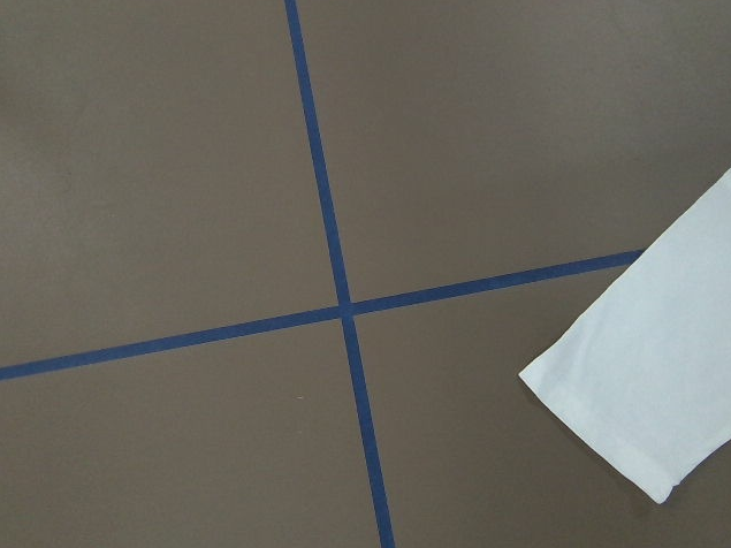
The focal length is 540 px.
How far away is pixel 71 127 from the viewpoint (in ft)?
1.522

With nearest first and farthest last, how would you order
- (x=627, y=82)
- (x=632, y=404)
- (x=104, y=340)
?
(x=632, y=404), (x=104, y=340), (x=627, y=82)

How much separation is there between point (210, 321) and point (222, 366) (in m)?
0.037

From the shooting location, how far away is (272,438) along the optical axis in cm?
40.2

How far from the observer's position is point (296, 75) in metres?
0.467

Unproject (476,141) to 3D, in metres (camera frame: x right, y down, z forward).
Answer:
(0.092, -0.111, 0.448)

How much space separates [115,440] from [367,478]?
0.193m

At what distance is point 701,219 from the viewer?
425mm

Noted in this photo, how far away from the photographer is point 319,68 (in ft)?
1.534

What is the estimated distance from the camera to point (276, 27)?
0.478 meters

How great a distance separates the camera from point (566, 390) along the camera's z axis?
0.399 m

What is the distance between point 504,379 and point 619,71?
11.05 inches

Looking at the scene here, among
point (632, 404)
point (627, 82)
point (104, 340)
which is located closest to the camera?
point (632, 404)

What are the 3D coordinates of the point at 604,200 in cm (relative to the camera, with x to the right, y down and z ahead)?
(19.3, -5.9, 43.2)

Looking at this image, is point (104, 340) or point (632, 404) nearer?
point (632, 404)

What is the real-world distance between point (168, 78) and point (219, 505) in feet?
1.170

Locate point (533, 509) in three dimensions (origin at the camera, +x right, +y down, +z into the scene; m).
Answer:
(0.121, 0.170, 0.385)

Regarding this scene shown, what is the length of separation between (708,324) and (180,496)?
0.418m

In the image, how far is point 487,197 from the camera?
437mm

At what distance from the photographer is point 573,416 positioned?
0.395m

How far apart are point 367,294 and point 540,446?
17.1 centimetres

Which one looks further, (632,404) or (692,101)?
(692,101)

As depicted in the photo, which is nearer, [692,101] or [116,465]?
[116,465]
